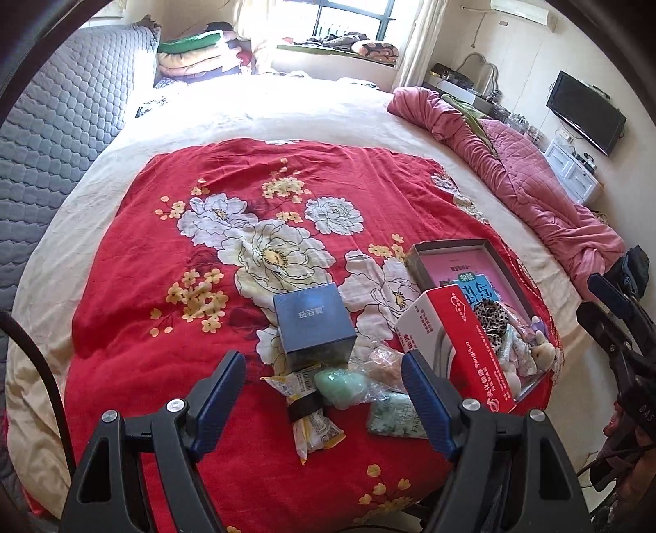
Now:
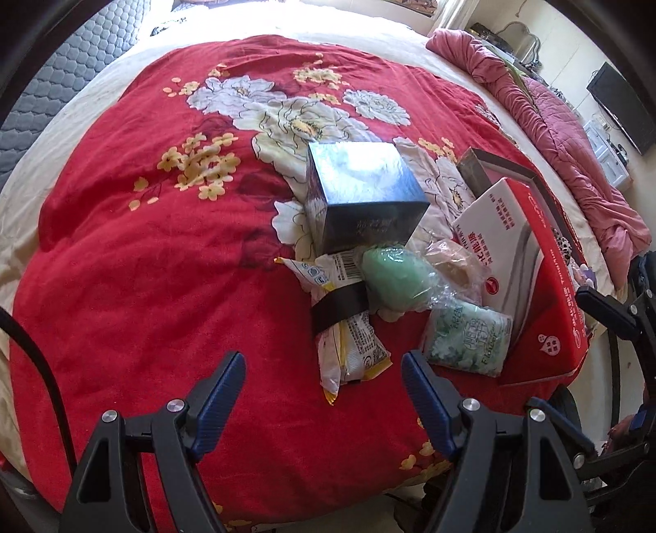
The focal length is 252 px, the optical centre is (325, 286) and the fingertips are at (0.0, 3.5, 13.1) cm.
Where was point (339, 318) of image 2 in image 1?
[303, 415]
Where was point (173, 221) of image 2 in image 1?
[187, 351]
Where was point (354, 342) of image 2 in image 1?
[313, 428]
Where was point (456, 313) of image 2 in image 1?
[386, 402]
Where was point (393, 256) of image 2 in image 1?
[333, 377]
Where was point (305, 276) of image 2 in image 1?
[279, 391]
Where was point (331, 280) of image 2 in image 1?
[297, 392]
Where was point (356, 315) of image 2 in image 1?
[313, 413]
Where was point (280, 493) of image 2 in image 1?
[278, 521]
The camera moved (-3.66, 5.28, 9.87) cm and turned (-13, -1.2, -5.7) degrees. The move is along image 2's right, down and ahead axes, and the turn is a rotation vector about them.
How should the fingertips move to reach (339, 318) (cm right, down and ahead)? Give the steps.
In image 1: (303, 415)
Lens distortion: too large to triangulate
Estimated depth ≈ 15.4 cm
Right of the camera = (x - centre x) * depth / focal length = (339 - 325) * 15.4 / 252 = 0.9 cm
Down from the camera = (y - centre y) * depth / focal length = (318 - 286) * 15.4 / 252 = 2.0 cm
From the fingertips = (right, down, depth) - fingertips = (0.9, 2.0, 15.4) - (0.0, 3.5, 13.1) = (0.9, -1.5, 2.3) cm
If I closed now, would that point be between the fingertips? no
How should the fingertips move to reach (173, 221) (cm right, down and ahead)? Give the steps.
In image 1: (187, 351)
Lens distortion: too large to triangulate
Estimated depth ≈ 17.6 cm
Right of the camera ≈ -12.6 cm
Down from the camera ≈ -5.4 cm
From the fingertips = (right, down, depth) - fingertips = (-12.6, -5.4, 17.6) - (0.0, 3.5, 13.1) = (-12.6, -8.9, 4.5) cm
If I closed now, would that point be between the fingertips? no
